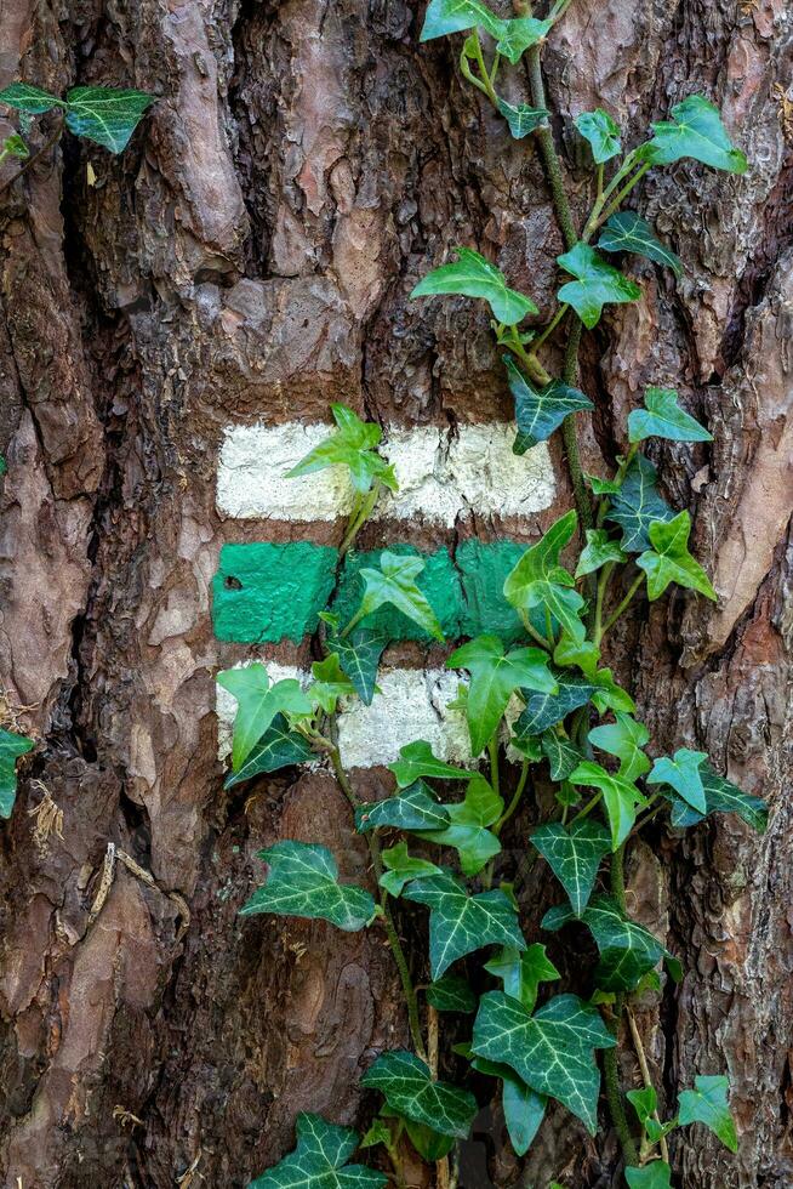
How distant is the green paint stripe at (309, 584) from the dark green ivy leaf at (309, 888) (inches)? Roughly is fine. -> 4
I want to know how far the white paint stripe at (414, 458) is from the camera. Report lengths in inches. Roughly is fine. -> 19
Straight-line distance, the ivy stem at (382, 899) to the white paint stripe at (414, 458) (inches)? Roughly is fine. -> 5
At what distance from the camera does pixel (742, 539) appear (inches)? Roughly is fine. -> 19
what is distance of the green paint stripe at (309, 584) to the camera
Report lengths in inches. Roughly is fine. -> 19
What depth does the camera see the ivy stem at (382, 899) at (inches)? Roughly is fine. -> 18
